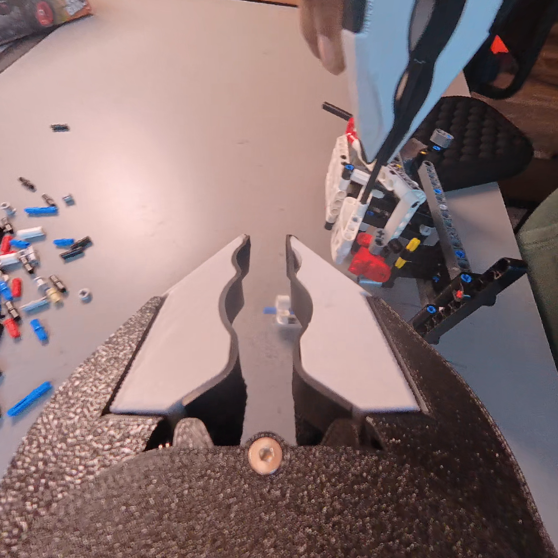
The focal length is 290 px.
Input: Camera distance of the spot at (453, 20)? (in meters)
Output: 0.116 meters
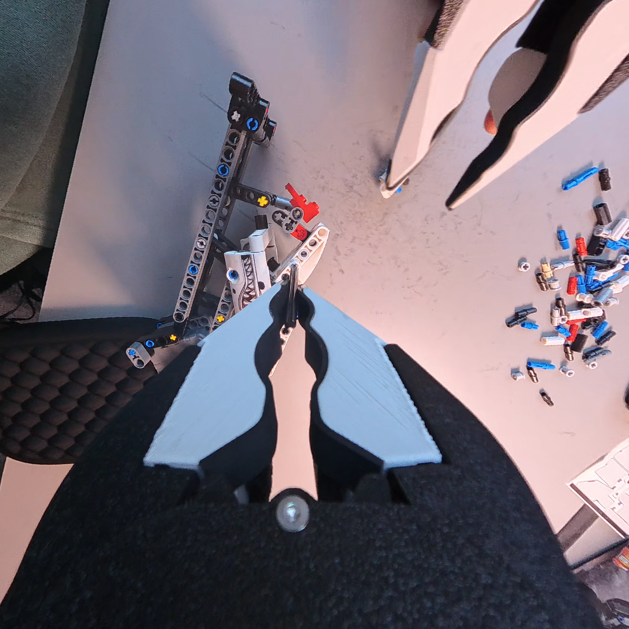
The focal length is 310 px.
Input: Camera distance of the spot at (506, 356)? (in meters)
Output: 0.290 meters
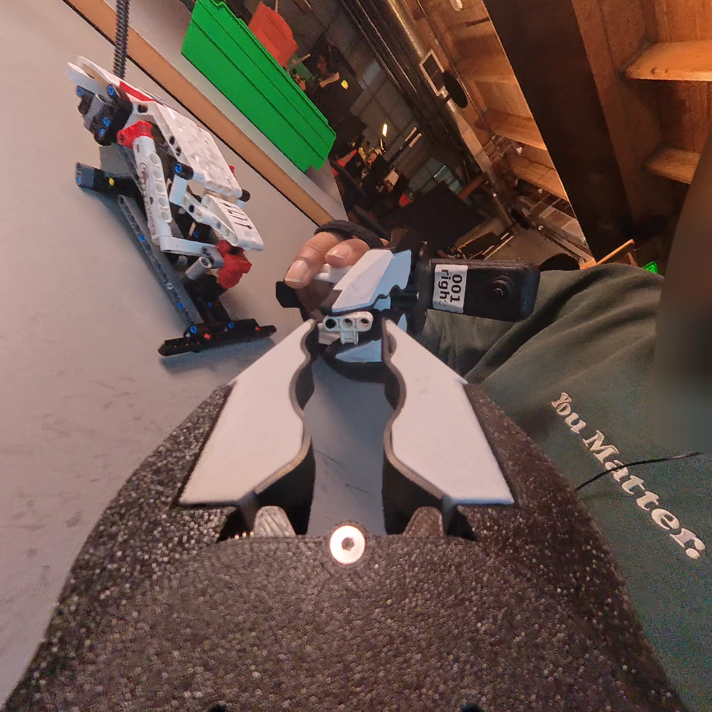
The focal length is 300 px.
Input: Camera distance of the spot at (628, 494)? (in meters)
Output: 0.225 meters
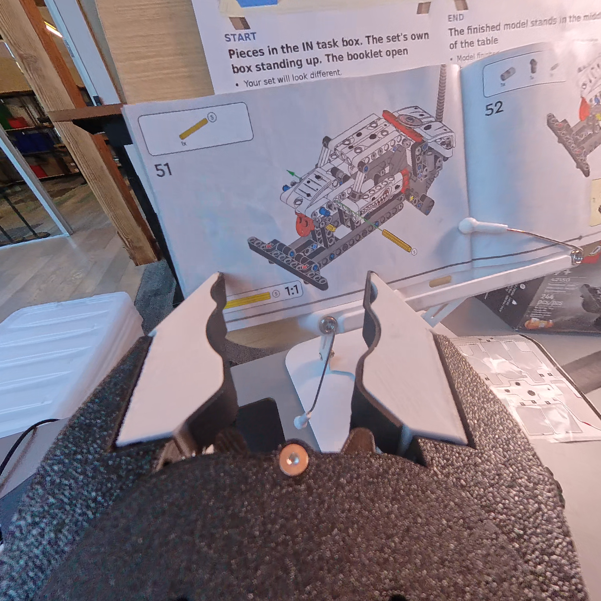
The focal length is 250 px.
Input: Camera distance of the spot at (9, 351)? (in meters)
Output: 0.787 meters
